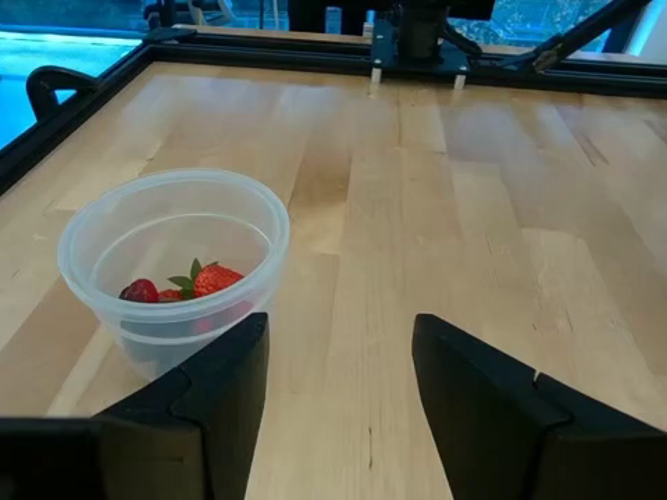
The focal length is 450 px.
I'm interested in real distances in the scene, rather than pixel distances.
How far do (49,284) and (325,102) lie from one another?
0.372 meters

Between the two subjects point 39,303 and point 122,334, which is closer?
point 122,334

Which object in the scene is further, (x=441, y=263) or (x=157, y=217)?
(x=441, y=263)

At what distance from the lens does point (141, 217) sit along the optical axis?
0.243m

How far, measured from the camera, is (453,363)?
83 mm

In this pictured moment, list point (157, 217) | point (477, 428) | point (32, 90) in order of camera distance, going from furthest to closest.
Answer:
point (32, 90) → point (157, 217) → point (477, 428)

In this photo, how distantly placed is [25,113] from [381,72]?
227.0 cm

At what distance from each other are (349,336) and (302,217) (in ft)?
0.407

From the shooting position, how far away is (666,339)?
29.7 cm

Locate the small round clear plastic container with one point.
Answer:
(88, 264)

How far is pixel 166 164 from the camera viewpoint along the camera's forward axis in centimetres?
41.3

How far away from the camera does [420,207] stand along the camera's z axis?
0.390 m

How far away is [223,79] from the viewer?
0.579 metres

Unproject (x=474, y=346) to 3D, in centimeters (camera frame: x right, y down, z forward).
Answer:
(2.6, 1.8, 8.6)

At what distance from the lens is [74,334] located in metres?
0.262

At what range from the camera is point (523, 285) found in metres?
0.325

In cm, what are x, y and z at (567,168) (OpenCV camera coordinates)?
(23.0, -8.0, 45.8)

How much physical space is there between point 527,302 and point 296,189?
8.07 inches
